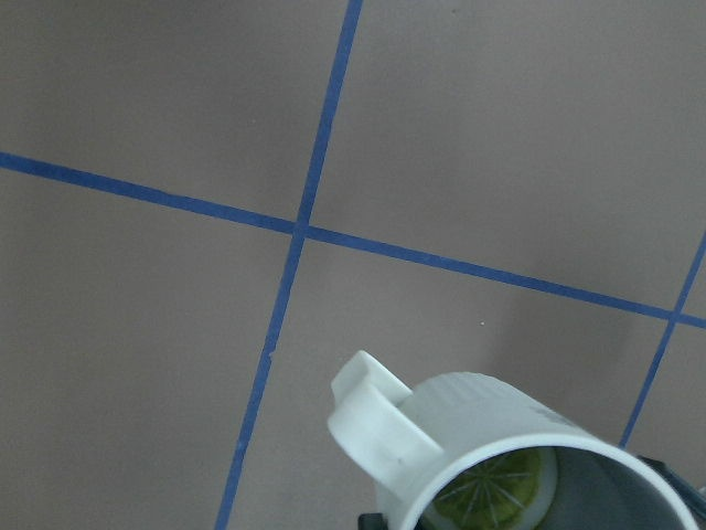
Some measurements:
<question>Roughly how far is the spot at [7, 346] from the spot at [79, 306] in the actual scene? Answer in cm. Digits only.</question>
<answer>5.5</answer>
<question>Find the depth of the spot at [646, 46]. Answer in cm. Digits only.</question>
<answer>42.6</answer>
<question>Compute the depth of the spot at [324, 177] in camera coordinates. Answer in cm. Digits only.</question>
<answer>38.1</answer>
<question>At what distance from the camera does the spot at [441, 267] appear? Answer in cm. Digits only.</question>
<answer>42.7</answer>
